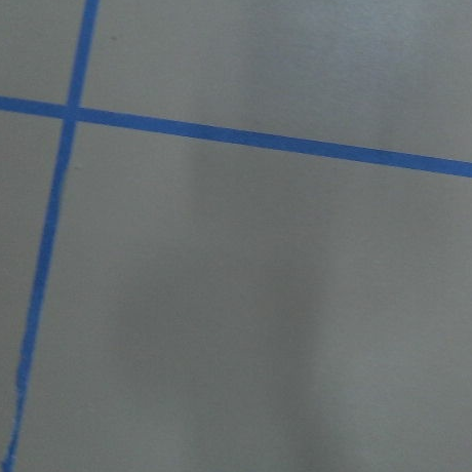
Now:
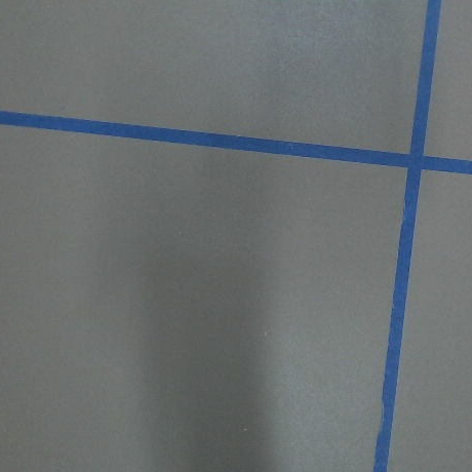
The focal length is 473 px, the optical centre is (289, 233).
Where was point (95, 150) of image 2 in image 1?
[289, 168]
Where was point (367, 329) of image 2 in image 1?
out of view
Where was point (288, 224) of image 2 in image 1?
out of view
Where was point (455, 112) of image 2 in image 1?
out of view
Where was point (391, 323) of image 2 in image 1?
out of view
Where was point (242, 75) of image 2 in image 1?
[453, 92]
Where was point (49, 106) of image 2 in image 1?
[241, 119]
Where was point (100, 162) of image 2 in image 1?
[293, 182]
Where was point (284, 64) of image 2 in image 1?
out of view
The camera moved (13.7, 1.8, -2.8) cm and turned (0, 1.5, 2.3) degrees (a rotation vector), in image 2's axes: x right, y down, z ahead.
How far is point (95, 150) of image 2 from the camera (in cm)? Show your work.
In image 1: (289, 168)
Lens distortion: small
Without the rotation = (289, 168) rotated by (0, -1.5, -2.3) degrees = (274, 168)
Disparity in x = 274 - 95 = 179 px
Pixels from centre = 274 - 289 = -15 px
Depth = (focal length · move right - pixels from centre · move ahead) / disparity = (473 · 13.7 - (-15) · (-2.8)) / 179 = (6480.1 - 42) / 179 = 6438.1 / 179 = 36.0 cm
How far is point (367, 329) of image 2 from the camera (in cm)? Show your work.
In image 1: out of view, so can't triangulate
Depth by eye ≈ 36.3 cm
